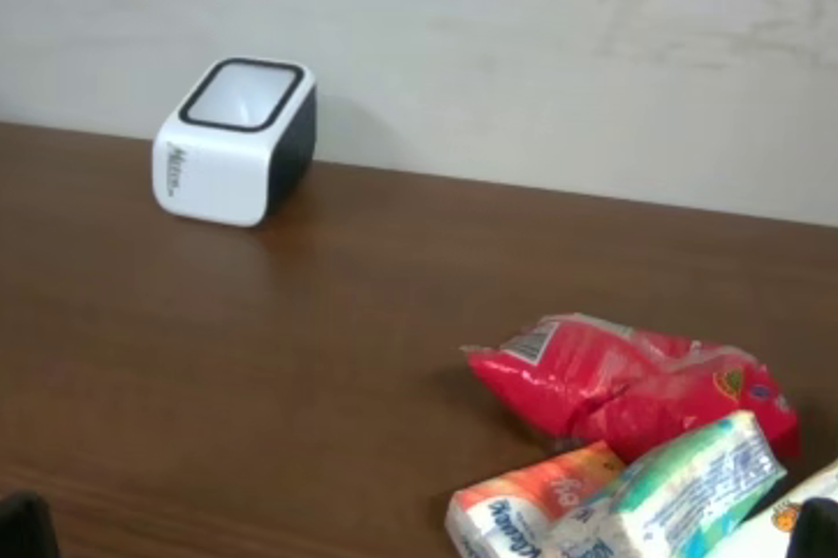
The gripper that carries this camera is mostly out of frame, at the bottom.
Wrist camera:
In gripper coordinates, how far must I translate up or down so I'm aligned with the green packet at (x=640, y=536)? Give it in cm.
down: 9.7 cm

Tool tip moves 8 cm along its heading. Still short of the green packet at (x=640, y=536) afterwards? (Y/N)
Y

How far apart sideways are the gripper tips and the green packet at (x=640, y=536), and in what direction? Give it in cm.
right: 6.5 cm

